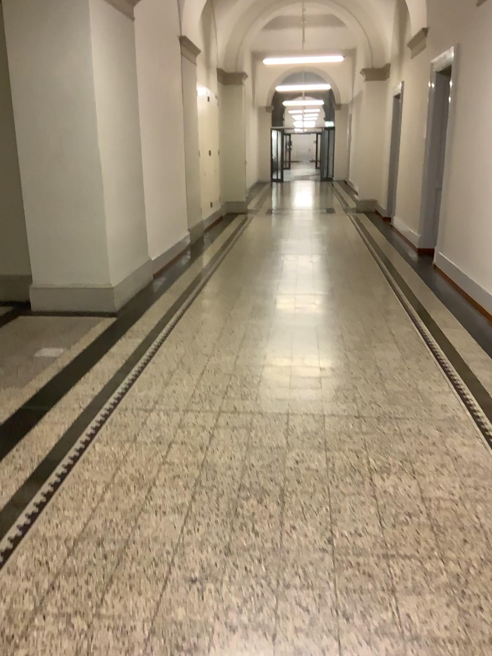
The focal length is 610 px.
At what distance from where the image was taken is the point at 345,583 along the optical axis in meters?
2.19

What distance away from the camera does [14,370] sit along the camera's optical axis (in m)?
4.23

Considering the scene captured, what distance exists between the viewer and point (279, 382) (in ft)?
13.1

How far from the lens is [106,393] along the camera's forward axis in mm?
3829

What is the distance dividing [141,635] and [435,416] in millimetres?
2105

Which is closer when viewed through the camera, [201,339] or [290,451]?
[290,451]

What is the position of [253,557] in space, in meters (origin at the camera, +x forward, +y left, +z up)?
(2.32, -0.03, -0.86)

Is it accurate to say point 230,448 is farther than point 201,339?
No

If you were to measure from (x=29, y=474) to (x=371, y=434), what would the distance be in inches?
68.5

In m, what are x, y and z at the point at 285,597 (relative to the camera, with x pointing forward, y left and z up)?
(2.12, -0.13, -0.93)

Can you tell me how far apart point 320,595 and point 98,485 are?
117cm

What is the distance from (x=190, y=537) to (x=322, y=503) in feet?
1.96

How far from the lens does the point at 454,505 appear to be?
2.63m

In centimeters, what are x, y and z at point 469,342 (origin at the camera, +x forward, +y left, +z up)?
(464, -168, -11)

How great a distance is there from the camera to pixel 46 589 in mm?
2161

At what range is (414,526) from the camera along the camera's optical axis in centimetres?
250

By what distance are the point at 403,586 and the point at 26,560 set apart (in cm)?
139

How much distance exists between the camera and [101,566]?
2280 mm

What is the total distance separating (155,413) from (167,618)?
161cm

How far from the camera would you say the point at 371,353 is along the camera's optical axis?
14.7 ft
